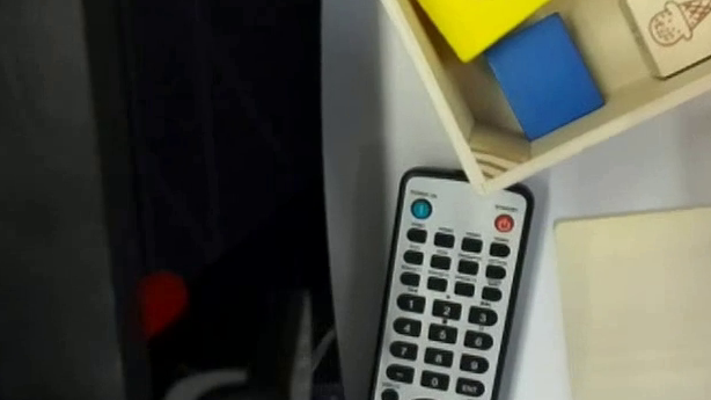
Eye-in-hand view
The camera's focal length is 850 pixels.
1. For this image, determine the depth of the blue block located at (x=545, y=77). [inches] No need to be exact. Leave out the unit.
12
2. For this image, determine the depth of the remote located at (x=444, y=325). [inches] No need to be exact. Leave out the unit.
13
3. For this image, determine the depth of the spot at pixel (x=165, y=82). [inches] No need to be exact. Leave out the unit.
46
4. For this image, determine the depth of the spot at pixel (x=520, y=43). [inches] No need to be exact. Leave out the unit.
12
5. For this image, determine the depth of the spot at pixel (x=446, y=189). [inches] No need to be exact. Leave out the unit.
12
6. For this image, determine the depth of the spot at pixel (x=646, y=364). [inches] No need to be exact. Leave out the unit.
8
